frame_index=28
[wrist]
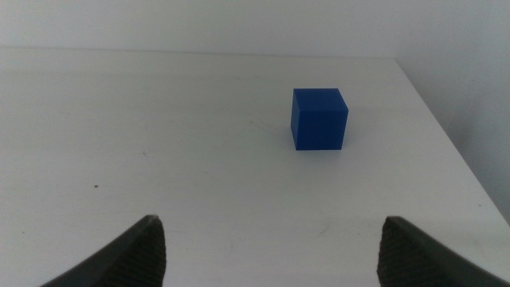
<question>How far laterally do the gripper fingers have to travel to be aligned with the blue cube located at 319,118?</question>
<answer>It's 0.061 m right.</answer>
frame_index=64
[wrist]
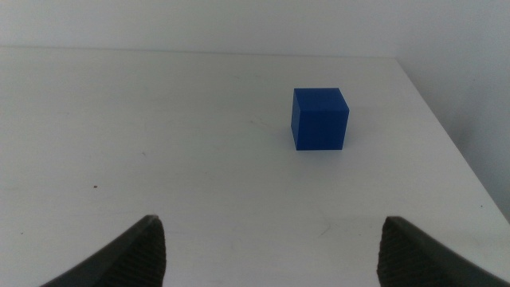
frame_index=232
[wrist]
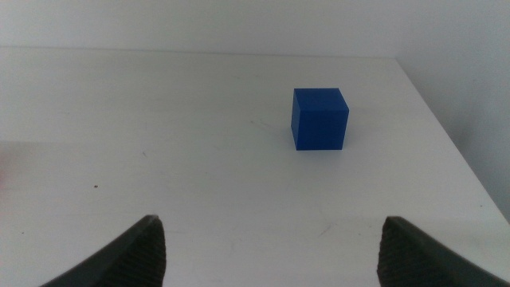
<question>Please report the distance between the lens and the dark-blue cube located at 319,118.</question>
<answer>0.375 m from the camera.</answer>
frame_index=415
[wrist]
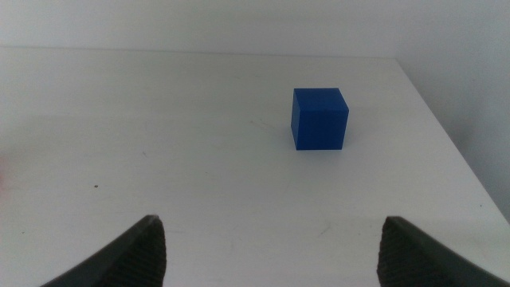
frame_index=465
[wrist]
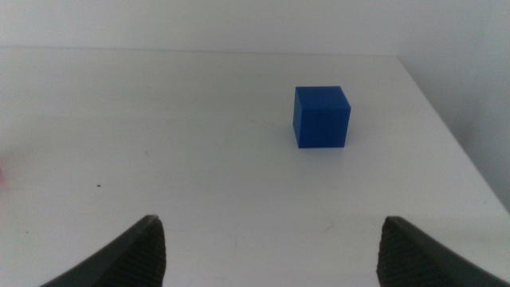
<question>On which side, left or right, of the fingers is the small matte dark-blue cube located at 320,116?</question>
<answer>The small matte dark-blue cube located at 320,116? right.</answer>
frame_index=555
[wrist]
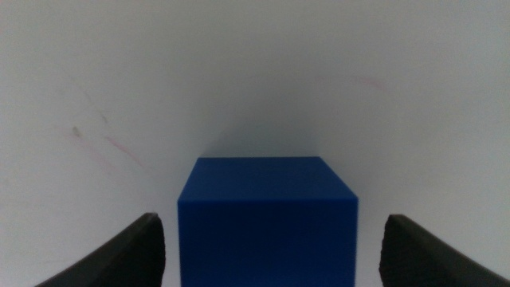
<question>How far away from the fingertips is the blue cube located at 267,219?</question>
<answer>0.020 m from the fingertips.</answer>
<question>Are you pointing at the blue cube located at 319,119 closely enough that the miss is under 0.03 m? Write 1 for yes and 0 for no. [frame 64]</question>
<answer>0</answer>
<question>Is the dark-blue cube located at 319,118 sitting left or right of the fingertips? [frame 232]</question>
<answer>Pretty sure it's right.</answer>
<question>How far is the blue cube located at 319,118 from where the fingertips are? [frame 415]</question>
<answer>Approximately 0.272 m.</answer>
